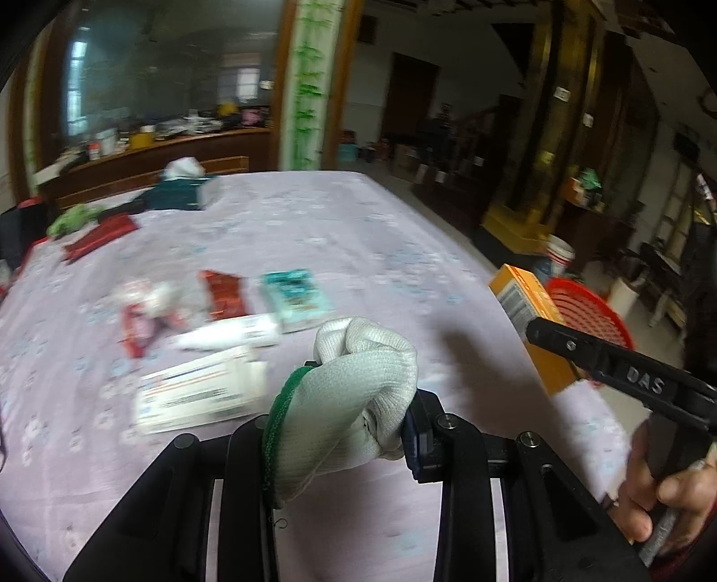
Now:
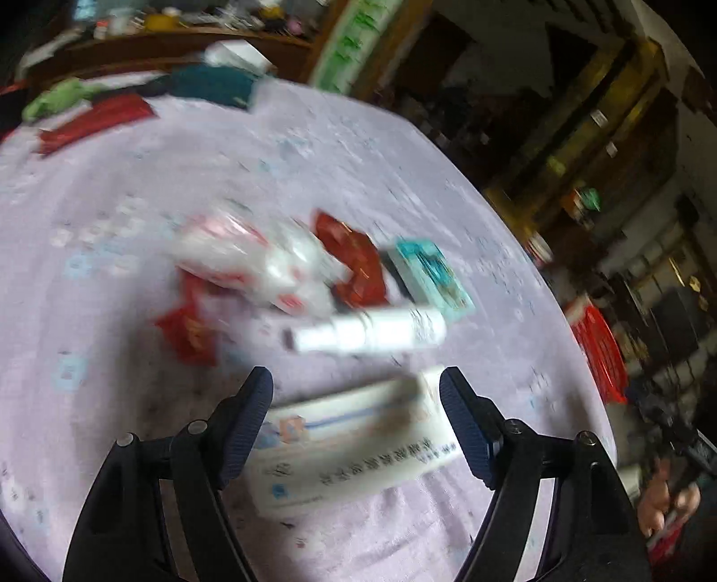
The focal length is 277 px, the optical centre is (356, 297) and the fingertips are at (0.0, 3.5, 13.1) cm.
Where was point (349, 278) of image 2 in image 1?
[216, 304]
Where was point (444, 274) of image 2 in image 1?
[301, 290]
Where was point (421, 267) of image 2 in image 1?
[277, 289]
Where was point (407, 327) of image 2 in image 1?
[238, 328]
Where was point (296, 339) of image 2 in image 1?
[177, 341]
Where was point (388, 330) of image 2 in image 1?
[224, 331]
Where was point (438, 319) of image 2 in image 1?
[267, 320]
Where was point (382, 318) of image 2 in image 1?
[222, 324]
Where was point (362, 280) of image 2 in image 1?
[221, 304]
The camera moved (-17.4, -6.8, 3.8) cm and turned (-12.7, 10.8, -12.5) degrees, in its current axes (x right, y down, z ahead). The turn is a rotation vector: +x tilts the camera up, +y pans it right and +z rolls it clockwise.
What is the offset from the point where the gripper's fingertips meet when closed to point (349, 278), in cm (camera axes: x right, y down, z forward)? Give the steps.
Match in image 1: (216, 304)
Lens distortion: too large to triangulate
Depth by eye ~ 17.6 cm
Right of the camera = (x - centre x) * depth / focal length = (349 - 356) * 17.6 / 277 = -0.4 cm
Down from the camera = (y - centre y) * depth / focal length = (278 - 297) * 17.6 / 277 = -1.2 cm
Offset = (right, down, depth) - fingertips = (-0.4, -1.2, 17.6) - (0.0, 3.5, 13.1) = (-0.4, -4.7, 4.5) cm
Between the fingers? no
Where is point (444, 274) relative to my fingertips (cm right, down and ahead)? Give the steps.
Match in image 1: (301, 290)
Lens distortion: small
Without the rotation = (301, 290) rotated by (12.7, -10.8, 12.5) degrees = (251, 206)
Parallax in x = 251 - 444 = -193 px
Pixels from centre = 251 - 356 = -105 px
Depth = (focal length * move right - pixels from centre * move ahead) / parallax = (277 * (-17.4) - (-105) * 3.8) / (-193) = (-4819.8 - (-399)) / (-193) = -4420.8 / (-193) = 22.9 cm
Right of the camera ~ 7.6 cm
Down from the camera ~ -2.0 cm
Offset = (right, down, depth) - fingertips = (7.6, -2.0, 22.9) - (0.0, 3.5, 13.1) = (7.6, -5.5, 9.8) cm
Between the fingers? no
